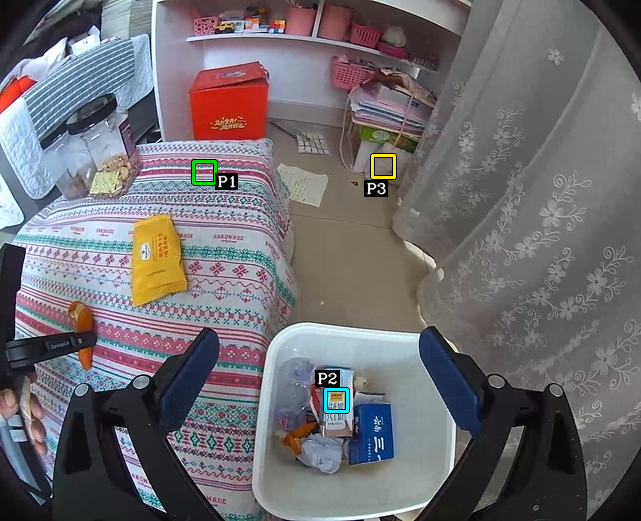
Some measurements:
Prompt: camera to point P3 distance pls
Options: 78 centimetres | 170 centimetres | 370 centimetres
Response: 78 centimetres

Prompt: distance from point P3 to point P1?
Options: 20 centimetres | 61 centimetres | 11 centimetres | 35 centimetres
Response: 61 centimetres

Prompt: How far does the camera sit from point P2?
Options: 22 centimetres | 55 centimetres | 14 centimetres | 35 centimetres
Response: 35 centimetres

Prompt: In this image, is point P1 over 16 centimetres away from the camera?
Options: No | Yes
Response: Yes

